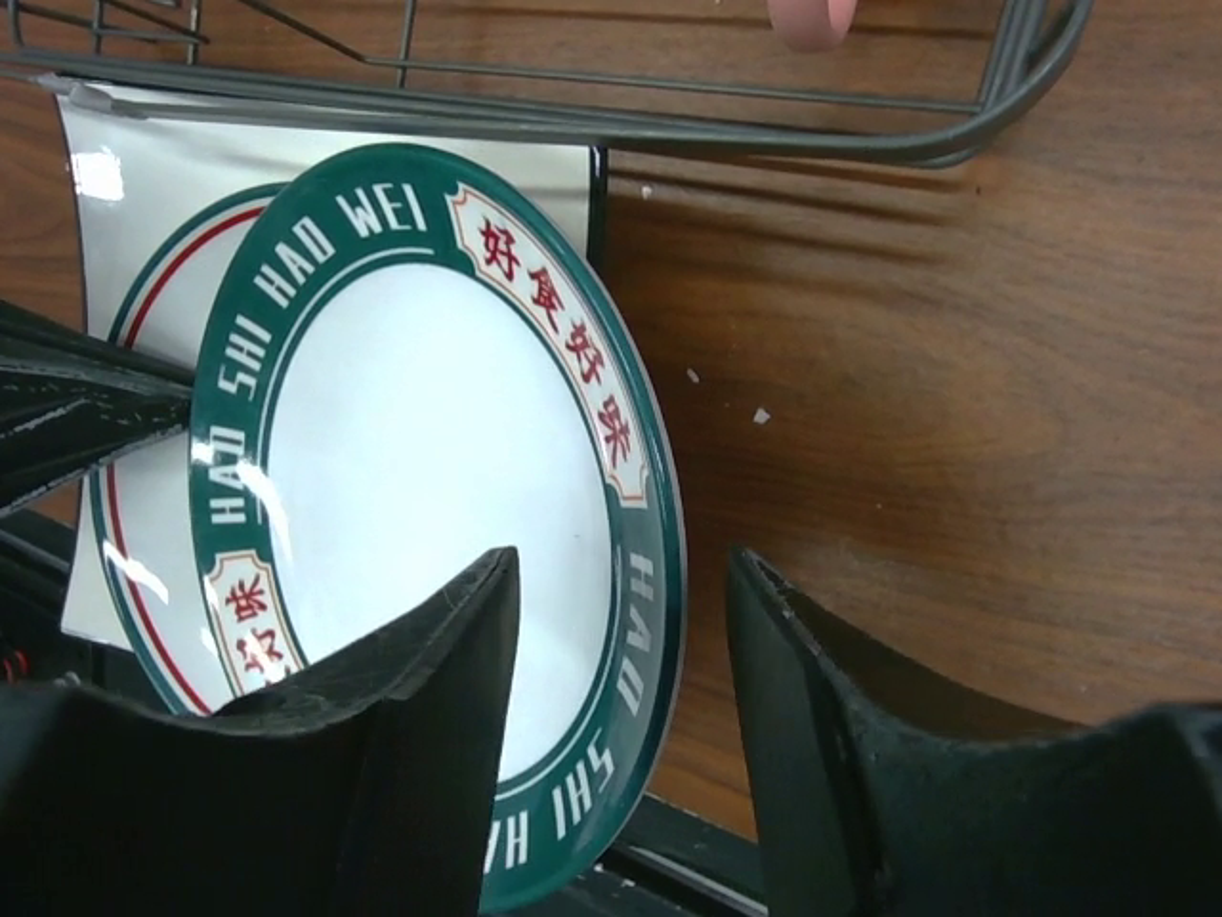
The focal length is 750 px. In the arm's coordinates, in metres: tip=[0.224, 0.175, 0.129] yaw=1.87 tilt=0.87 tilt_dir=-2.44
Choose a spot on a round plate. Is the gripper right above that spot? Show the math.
Round plate: pixel (422, 386)
Where the gripper would land: (637, 552)
Offset right in the picture ≈ -0.081 m
Offset up in the picture ≈ 0.035 m
Picture right, in the arm's axes = (cos(yaw), sin(yaw)) = (cos(1.87), sin(1.87)) = (-0.295, 0.956)
Picture up, in the arm's axes = (-sin(yaw), cos(yaw)) = (-0.956, -0.295)
Move = offset right × picture right + offset up × picture up = -0.081 × (-0.295, 0.956) + 0.035 × (-0.956, -0.295) = (-0.010, -0.088) m
Target = tip + move = (0.224, 0.175) + (-0.010, -0.088) = (0.214, 0.087) m
Distance to move = √((-0.010)² + (-0.088)²) = 0.089 m
Lined up (within 0.02 m)? 0.089 ≥ 0.02, so no
